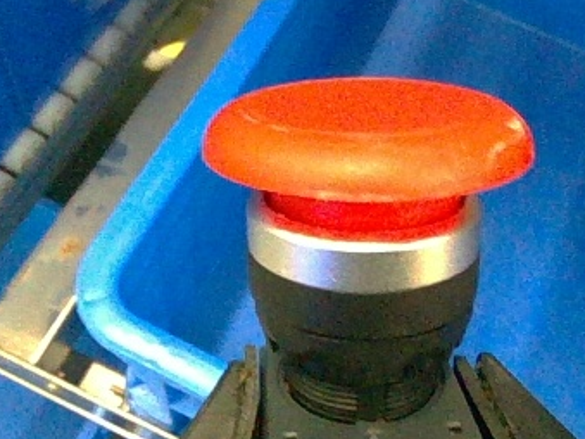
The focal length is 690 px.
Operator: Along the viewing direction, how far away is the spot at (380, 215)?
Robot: 77 mm
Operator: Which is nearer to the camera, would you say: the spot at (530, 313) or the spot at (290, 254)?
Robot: the spot at (290, 254)
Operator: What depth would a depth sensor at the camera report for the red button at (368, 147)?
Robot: 71 mm
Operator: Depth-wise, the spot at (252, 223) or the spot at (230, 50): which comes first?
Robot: the spot at (252, 223)
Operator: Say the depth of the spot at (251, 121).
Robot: 76 mm
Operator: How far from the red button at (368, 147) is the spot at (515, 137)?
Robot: 18 mm
